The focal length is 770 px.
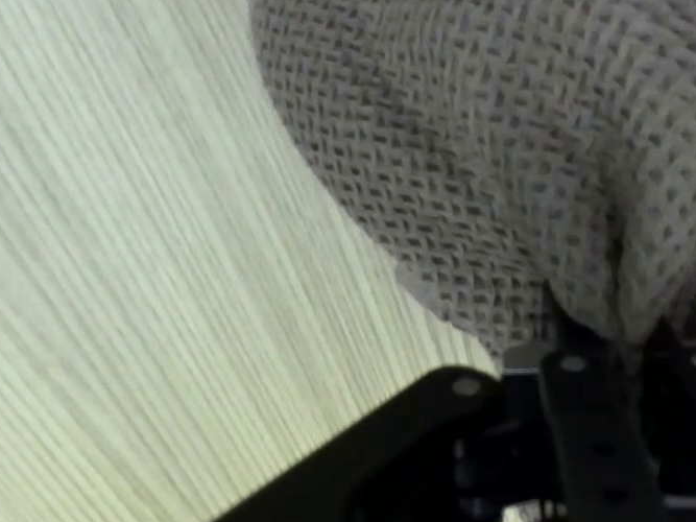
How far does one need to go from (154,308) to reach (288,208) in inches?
2.51

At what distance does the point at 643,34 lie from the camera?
0.404 ft

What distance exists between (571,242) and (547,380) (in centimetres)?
2.6

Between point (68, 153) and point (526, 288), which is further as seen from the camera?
point (68, 153)

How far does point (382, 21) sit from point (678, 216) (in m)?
0.069

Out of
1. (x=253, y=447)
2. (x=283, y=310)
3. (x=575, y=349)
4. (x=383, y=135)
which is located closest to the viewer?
(x=575, y=349)

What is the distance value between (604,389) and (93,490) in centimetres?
26.6

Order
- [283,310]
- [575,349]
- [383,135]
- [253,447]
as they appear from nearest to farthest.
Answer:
[575,349] → [383,135] → [283,310] → [253,447]

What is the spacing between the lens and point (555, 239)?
13.3 cm

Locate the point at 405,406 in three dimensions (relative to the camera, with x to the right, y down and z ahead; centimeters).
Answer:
(0.9, 2.2, 11.7)

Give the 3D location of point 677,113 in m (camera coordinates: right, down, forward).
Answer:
(0.055, -0.025, 0.121)

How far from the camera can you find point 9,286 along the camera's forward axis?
0.934 feet

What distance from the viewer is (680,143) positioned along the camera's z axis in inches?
4.79

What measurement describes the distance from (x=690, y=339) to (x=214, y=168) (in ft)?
0.535

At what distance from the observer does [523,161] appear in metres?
0.135

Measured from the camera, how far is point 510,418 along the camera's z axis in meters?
0.120

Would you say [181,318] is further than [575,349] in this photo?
Yes

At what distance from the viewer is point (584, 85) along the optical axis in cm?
12.9

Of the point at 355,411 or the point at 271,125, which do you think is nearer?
the point at 271,125

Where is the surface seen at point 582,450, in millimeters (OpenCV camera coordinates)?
(30, 25, 96)

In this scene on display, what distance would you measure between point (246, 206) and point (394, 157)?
11.6cm

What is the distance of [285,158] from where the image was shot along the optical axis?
0.817 ft

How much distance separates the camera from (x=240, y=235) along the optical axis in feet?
0.869
